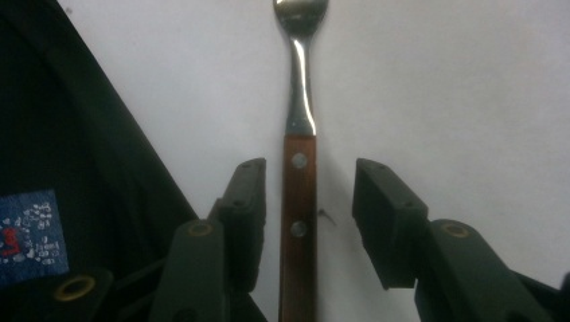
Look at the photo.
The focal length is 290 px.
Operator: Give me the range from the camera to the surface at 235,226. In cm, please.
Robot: About 7.4 centimeters.
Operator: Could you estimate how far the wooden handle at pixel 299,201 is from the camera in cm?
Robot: Roughly 11.5 centimeters from the viewpoint.
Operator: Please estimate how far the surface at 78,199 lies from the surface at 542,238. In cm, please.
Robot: My estimate is 21.9 centimeters.
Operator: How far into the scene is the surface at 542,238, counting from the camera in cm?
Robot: It's roughly 11.8 centimeters from the lens.
